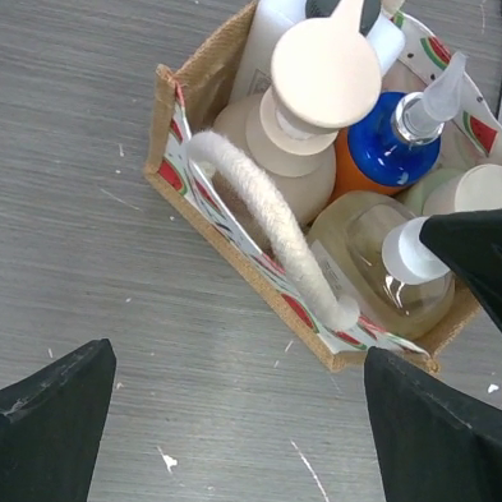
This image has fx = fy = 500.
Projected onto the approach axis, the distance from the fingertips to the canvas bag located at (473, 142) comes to 187 mm.
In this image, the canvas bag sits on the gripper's right.
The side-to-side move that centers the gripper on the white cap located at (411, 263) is 79 mm to the right.
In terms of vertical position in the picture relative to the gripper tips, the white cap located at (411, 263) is further up.
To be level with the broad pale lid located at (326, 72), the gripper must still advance 122 mm.
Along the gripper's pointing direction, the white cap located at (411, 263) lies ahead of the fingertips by 78 mm.
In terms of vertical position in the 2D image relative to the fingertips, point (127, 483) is further down.
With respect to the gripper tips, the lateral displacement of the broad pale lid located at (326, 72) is 35 mm to the right.
